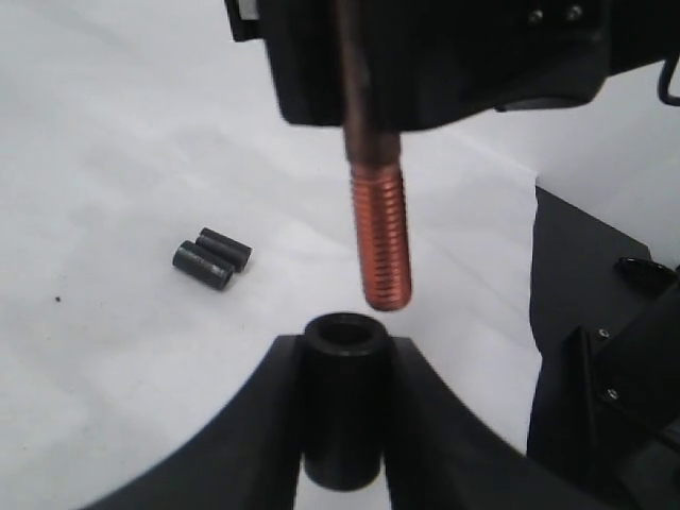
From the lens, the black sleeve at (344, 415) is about 105mm away.
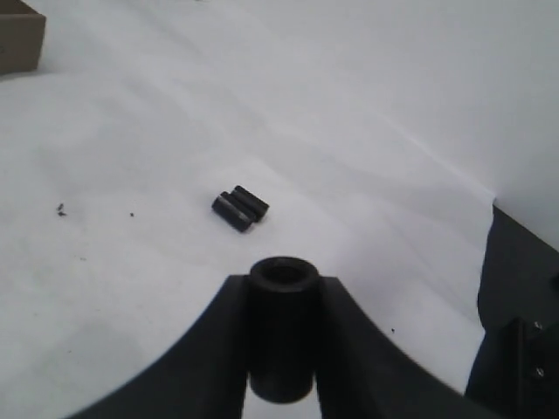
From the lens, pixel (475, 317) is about 402mm away.
